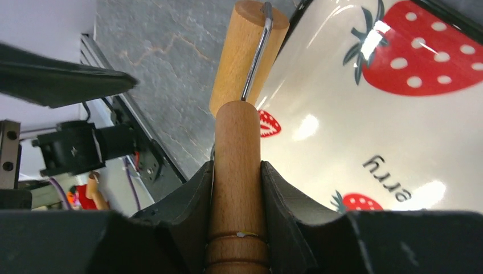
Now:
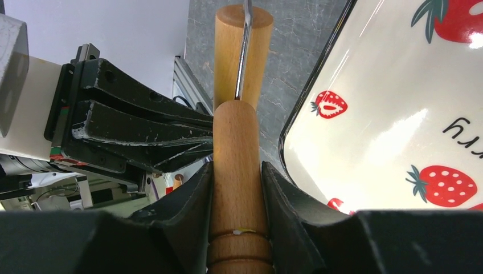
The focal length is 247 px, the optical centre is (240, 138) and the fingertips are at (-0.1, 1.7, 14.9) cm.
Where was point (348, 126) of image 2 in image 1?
[281, 147]
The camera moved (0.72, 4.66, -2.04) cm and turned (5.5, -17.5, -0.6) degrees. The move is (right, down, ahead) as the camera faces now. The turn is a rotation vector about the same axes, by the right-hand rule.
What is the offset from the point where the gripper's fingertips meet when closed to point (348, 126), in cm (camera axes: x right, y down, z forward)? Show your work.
Same point in image 1: (281, 147)
Lens distortion: small
With the camera's turn undone = (281, 147) rotated by (-5.5, 17.5, 0.6) degrees = (366, 174)
Parallax in y = 174 - 126 = 48 px
Pixels from centre = 174 - 138 = 36 px
Depth = (focal length * move down - pixels from centre * move ahead) / parallax = (247 * 4.66 - 36 * (-2.04)) / 48 = (1151.02 - (-73.44)) / 48 = 1224.46 / 48 = 25.5 cm
Right of the camera = (x - centre x) * depth / focal length = (348 - 240) * 25.5 / 247 = 11.1 cm
Down from the camera = (y - centre y) * depth / focal length = (126 - 138) * 25.5 / 247 = -1.2 cm
From the fingertips = (right, down, depth) - fingertips = (11.1, -1.2, 25.5) - (-0.1, 1.7, 14.9) = (11.2, -2.9, 10.6) cm
Would the fingertips close on that exact spot? no
